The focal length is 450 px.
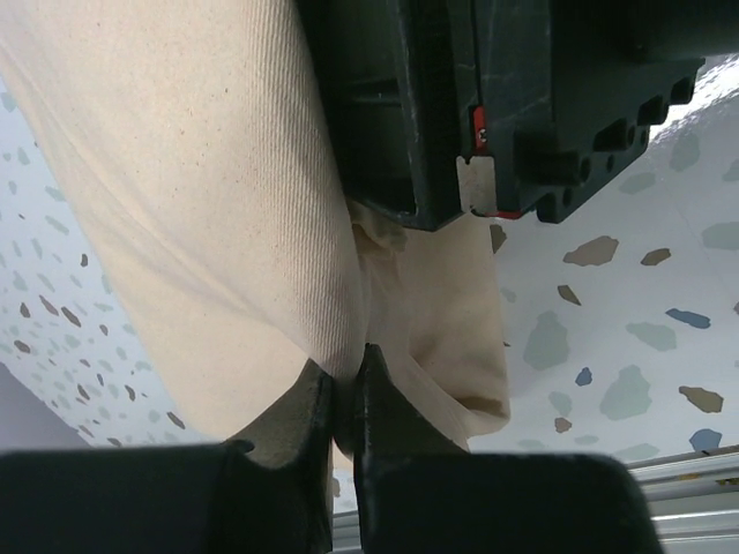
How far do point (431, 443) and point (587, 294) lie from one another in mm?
142

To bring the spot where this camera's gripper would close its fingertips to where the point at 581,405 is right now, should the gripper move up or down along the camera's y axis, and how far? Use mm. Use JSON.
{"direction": "down", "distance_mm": 37}

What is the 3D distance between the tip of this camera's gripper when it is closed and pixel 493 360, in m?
0.092

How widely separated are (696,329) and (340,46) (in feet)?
0.580

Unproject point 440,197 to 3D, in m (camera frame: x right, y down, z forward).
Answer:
(0.012, -0.015, 0.082)

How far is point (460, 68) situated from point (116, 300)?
325mm

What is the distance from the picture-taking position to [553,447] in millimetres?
242

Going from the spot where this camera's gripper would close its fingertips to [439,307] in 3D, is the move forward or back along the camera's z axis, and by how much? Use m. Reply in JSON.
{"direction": "forward", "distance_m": 0.052}

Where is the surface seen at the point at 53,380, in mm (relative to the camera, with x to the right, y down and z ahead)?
(-314, 97, 432)

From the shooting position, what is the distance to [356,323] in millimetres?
128

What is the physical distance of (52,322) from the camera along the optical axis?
0.374 meters

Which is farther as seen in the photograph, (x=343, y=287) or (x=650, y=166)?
(x=650, y=166)

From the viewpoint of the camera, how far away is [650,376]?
0.654 feet

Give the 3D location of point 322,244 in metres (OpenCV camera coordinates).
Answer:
(-0.014, -0.010, 0.118)

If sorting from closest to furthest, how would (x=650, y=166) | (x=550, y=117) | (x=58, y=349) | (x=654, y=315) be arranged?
(x=550, y=117), (x=650, y=166), (x=654, y=315), (x=58, y=349)

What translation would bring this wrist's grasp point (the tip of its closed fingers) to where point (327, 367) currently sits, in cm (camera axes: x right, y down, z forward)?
(-0.5, -0.1, -2.4)

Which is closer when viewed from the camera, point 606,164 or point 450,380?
point 606,164

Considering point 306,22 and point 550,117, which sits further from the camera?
point 306,22

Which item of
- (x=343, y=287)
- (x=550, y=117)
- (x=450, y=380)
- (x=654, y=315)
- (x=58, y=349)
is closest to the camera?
(x=550, y=117)

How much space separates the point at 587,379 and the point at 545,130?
7.18 inches

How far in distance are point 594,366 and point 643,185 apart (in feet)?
0.286

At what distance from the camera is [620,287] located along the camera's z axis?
0.603 feet

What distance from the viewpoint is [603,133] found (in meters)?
0.077

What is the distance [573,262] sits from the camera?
186mm

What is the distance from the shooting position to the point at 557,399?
225 mm

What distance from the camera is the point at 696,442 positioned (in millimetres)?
208

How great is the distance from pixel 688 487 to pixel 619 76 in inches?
9.23
